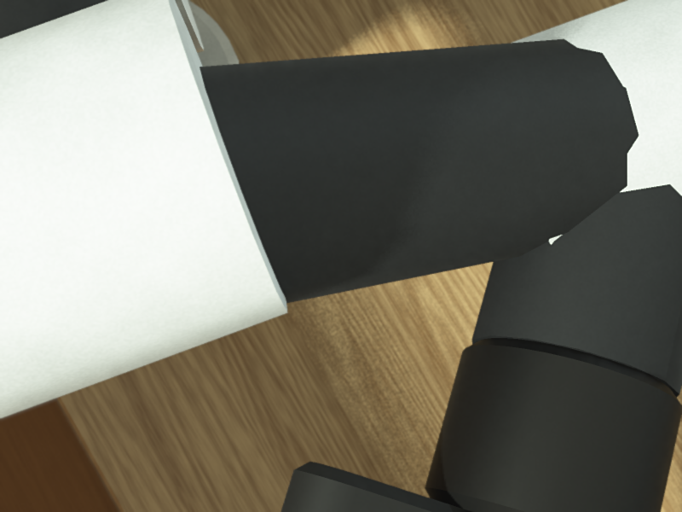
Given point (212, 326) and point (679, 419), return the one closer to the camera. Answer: Point (212, 326).
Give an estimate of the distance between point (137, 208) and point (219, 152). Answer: Roughly 0.017 m.
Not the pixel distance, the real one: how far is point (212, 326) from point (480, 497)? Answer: Roughly 0.082 m.
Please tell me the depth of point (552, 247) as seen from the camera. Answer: Roughly 0.254 m.
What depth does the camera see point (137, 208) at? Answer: Roughly 0.177 m.
